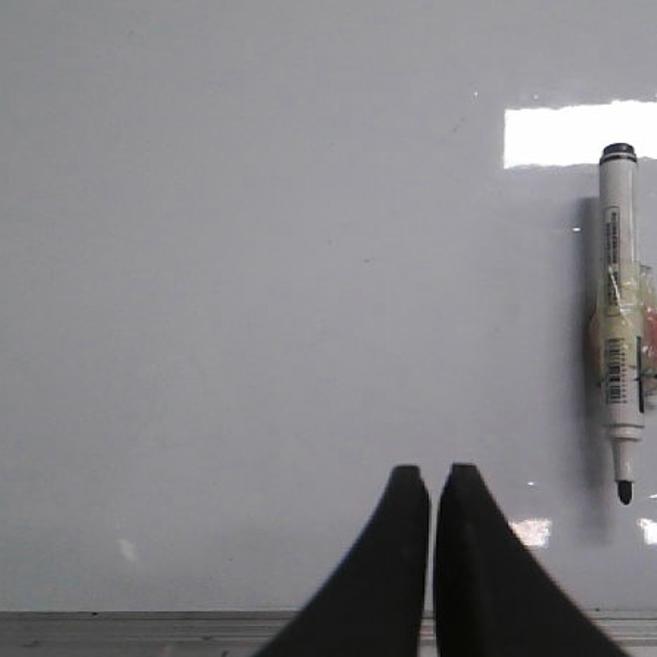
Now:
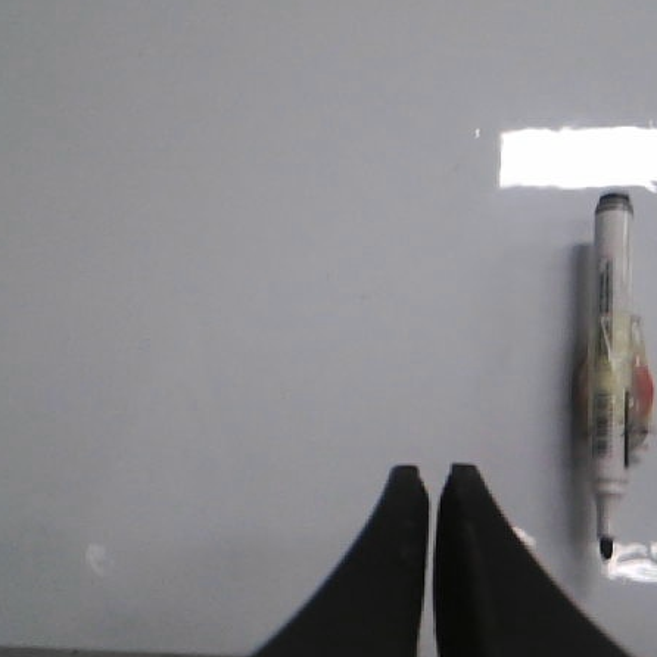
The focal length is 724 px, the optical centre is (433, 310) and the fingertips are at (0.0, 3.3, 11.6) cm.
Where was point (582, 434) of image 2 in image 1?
[595, 382]
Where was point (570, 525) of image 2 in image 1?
[587, 471]
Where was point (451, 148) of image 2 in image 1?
[451, 119]
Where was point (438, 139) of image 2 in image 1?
[436, 108]
